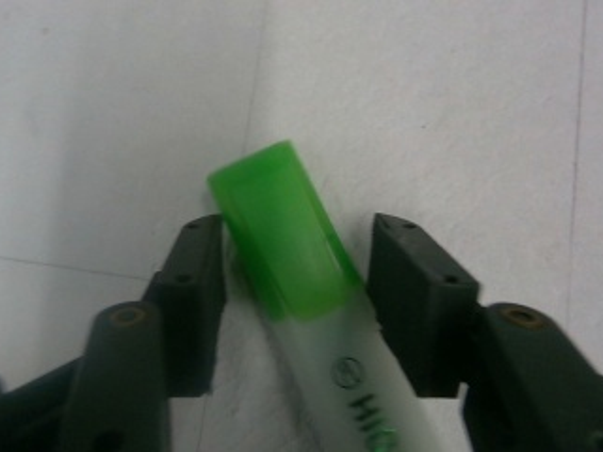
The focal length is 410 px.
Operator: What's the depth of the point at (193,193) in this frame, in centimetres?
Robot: Somewhere near 11.1 cm.
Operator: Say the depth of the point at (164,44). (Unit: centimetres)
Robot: I'd say 11.4 cm.
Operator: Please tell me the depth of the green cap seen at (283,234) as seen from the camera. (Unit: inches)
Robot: It's roughly 3.5 in from the lens.
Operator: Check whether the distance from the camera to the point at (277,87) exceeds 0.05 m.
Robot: Yes.
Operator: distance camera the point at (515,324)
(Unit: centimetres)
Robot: Depth: 6.6 cm.
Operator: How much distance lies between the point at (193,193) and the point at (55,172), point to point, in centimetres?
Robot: About 3.9 cm apart.
